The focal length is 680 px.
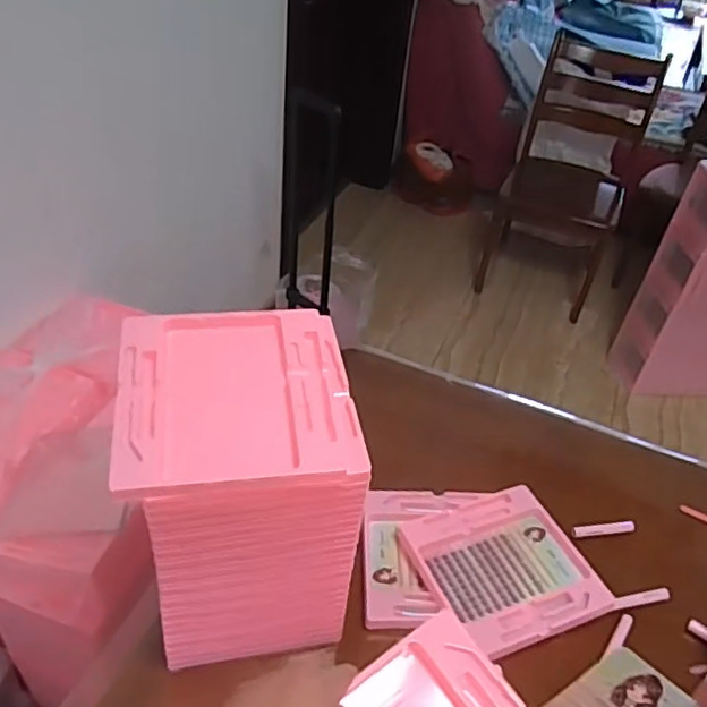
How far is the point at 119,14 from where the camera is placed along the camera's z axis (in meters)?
1.367

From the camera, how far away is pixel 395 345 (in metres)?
2.478

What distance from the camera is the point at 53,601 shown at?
1043mm

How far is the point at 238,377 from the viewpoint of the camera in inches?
24.89

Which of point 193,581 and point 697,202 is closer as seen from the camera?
point 193,581

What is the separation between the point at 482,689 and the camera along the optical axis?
52.6 cm

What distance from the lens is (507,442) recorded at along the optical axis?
1.061 meters

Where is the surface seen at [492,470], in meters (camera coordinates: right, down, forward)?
(0.209, 0.177, 1.025)

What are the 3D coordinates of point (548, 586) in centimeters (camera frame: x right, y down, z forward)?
(23.5, 28.0, 81.8)

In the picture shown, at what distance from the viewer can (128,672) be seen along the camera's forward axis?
2.398 feet

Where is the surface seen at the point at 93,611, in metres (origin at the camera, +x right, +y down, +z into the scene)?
(-0.371, 0.368, 0.972)

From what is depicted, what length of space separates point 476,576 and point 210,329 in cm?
44.4

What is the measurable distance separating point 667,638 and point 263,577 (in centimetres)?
52.9

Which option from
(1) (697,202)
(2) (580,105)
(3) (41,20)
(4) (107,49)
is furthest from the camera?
(2) (580,105)

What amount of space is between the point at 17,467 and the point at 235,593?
1.939 ft

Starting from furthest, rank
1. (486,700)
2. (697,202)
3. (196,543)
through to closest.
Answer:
(697,202) > (196,543) > (486,700)

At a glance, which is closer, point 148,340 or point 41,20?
point 148,340

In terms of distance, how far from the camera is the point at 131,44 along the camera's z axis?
4.670 ft

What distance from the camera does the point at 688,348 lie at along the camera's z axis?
2.321 m

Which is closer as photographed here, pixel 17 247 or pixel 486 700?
pixel 486 700

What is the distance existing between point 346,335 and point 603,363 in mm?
1047

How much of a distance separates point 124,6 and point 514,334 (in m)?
1.840

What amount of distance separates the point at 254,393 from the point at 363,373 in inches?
19.60
